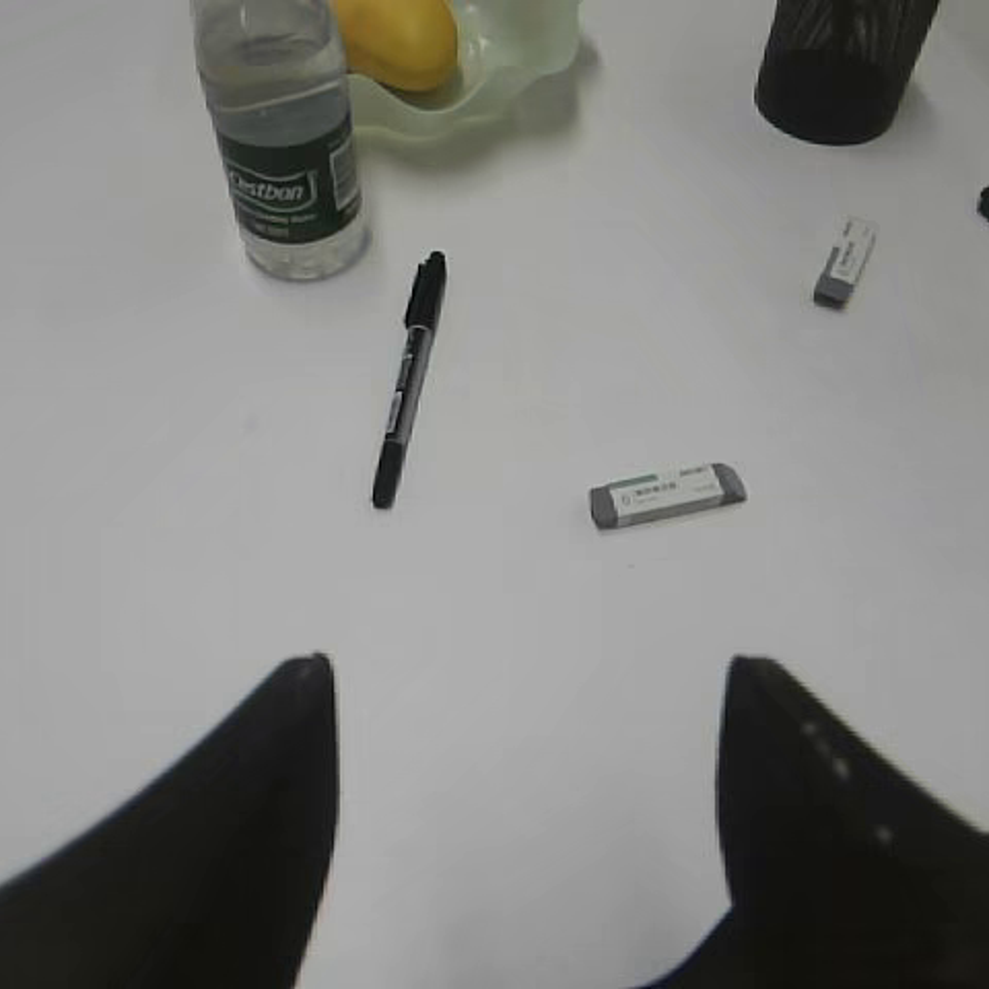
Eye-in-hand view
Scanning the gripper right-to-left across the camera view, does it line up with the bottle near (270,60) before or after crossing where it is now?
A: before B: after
B: after
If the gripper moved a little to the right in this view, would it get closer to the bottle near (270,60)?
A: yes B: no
B: no
